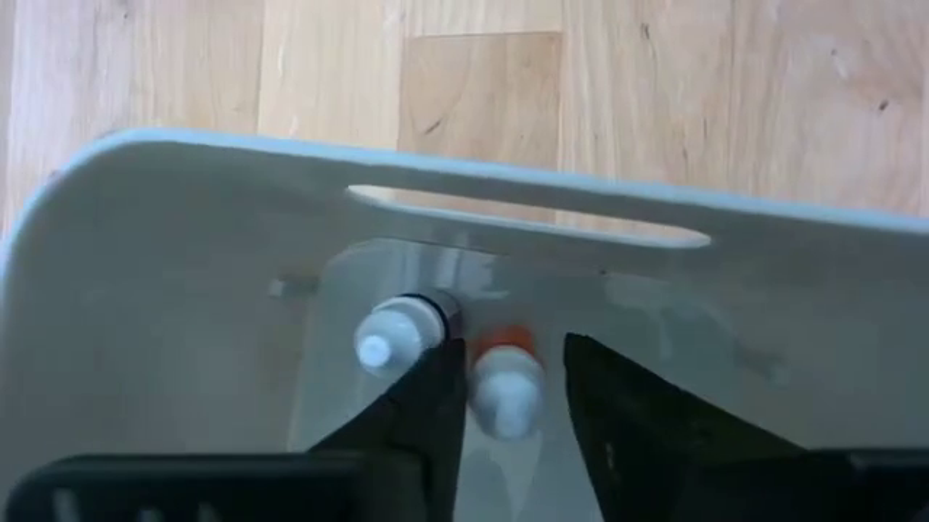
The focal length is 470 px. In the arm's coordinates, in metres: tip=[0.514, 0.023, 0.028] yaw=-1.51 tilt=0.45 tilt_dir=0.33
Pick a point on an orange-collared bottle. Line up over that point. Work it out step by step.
Orange-collared bottle: pixel (504, 390)
Spot straight below the gripper: (511, 348)
Error right in the picture ~ 0.000 m
Error up in the picture ~ -0.007 m
Picture right, in the arm's axes = (cos(yaw), sin(yaw)) = (cos(-1.51), sin(-1.51)) = (0.061, -0.998)
Picture up, in the arm's axes = (-sin(yaw), cos(yaw)) = (0.998, 0.061)
Move = error right * picture right + error up * picture up = 0.000 * (0.061, -0.998) + (-0.007) * (0.998, 0.061) = (-0.007, 0.000) m
Target = tip + move = (0.514, 0.023) + (-0.007, 0.000) = (0.507, 0.023) m
Distance to move = sqrt((-0.007)**2 + 0.000**2) = 0.007 m
Already lined up (within 0.02 m)? 0.007 < 0.02, so yes
